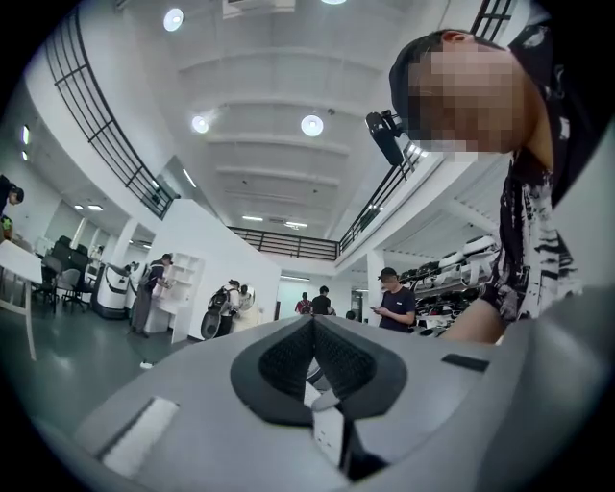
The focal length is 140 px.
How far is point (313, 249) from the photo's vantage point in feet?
17.710

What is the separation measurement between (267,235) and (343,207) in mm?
3248

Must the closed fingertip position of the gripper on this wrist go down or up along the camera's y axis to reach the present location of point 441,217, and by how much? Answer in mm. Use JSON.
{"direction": "up", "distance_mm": 484}

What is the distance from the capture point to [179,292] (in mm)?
2596

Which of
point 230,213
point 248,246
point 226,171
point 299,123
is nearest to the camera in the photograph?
point 248,246

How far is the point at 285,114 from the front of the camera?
365.1 centimetres

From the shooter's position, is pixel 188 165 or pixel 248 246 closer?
pixel 248 246

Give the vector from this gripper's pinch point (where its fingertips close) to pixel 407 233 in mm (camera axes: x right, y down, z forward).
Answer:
(1539, -210, 1916)

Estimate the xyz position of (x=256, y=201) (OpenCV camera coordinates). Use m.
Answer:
(-2.817, -2.264, 7.284)

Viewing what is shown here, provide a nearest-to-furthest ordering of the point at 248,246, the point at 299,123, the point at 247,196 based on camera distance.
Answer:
the point at 248,246
the point at 299,123
the point at 247,196

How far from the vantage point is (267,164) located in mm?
5417

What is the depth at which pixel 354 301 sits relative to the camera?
5953 millimetres

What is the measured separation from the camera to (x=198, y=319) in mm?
2588

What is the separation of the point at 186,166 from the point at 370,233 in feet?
20.588

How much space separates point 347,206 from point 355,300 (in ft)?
13.213

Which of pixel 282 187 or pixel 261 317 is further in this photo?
pixel 282 187

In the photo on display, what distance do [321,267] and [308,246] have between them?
113.6cm

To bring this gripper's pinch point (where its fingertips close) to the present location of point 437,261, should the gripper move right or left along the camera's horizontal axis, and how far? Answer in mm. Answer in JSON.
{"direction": "right", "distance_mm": 1452}

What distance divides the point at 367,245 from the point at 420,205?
1468 mm

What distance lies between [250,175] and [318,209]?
376.9 centimetres

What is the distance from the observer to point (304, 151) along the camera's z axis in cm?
484.4

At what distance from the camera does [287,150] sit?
4.843 m

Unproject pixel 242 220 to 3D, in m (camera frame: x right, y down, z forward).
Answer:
(-4.230, -1.490, 8.693)

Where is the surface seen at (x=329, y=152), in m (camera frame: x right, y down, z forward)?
(0.725, -3.363, 4.785)

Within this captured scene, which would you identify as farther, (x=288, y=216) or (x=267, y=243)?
(x=288, y=216)

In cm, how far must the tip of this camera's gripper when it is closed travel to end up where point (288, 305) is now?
569.7

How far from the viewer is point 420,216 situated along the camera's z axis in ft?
5.239
